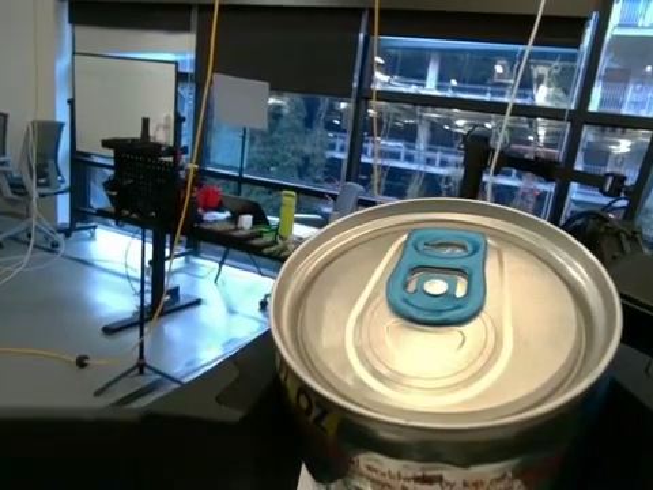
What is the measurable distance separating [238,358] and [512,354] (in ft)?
0.146

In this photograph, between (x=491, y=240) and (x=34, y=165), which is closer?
(x=491, y=240)

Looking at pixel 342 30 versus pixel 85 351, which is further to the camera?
pixel 342 30

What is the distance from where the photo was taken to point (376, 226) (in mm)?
89

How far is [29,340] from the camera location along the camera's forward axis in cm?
259.9

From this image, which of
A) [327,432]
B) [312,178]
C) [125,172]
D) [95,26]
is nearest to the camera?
[327,432]

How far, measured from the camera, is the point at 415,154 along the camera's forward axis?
3.325 m

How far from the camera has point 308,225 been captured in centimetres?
268.5

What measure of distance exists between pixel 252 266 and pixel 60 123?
2176 millimetres

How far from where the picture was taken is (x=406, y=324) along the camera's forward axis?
70 mm

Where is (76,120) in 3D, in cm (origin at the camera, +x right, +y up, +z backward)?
(-227.1, 113.8, -420.7)

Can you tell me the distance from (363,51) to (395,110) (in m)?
0.501

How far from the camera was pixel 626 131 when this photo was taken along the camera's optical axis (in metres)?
2.724

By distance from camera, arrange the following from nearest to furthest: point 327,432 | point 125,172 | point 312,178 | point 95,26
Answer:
1. point 327,432
2. point 125,172
3. point 312,178
4. point 95,26

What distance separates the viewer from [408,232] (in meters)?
0.087

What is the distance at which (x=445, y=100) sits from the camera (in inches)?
125.45

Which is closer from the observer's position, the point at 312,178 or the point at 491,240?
the point at 491,240

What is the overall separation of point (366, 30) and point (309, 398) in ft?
11.830

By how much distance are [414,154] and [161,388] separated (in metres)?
2.317

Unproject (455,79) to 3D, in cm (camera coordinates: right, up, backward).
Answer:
(94.1, 120.7, -314.9)

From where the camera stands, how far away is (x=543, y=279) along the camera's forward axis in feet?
0.240

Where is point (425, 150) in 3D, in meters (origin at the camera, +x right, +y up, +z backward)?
(0.752, 0.717, -3.296)

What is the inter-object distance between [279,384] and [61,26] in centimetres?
505.2
